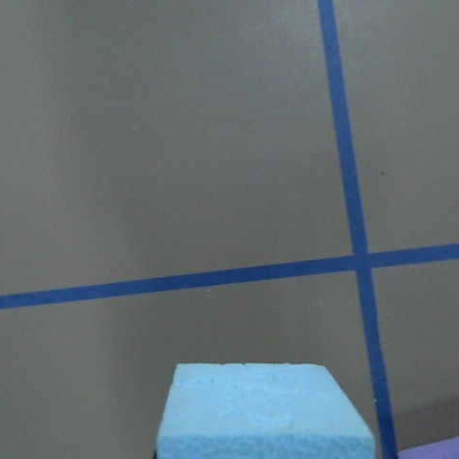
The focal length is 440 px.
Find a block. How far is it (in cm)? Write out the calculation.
Pixel: (229, 410)
Edges: (164, 411), (356, 411)
Apparent span = 356 − 164 = 192 px
Real span ≈ 4.9 cm
Depth = focal length × real span ÷ apparent span = 440 × 4.9 ÷ 192 = 11.2 cm
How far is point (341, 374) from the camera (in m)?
0.296
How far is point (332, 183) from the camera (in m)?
0.297
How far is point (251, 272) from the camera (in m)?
0.304
